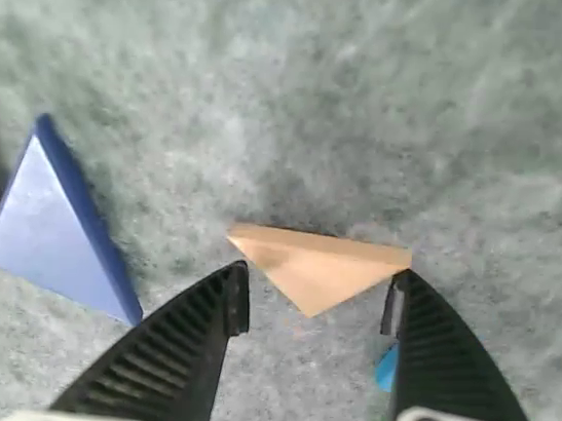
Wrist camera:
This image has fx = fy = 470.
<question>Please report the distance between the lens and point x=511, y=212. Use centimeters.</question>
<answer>Approximately 12.3 cm</answer>
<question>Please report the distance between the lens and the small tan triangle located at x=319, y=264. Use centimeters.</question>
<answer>Approximately 12.6 cm</answer>
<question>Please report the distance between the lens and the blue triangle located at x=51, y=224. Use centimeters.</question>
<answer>Approximately 12.3 cm</answer>
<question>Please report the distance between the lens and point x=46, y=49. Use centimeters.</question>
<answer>Approximately 10.5 cm</answer>
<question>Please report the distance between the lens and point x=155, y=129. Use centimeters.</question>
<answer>Approximately 11.6 cm</answer>
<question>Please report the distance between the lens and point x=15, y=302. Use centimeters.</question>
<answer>Approximately 15.5 cm</answer>
